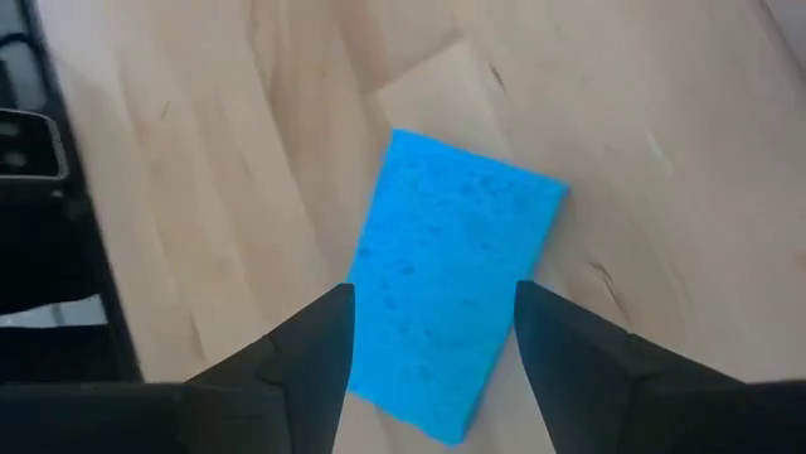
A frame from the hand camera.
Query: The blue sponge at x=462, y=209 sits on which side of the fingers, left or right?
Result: right
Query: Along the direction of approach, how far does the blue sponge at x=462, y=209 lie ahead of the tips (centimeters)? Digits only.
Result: 3.7
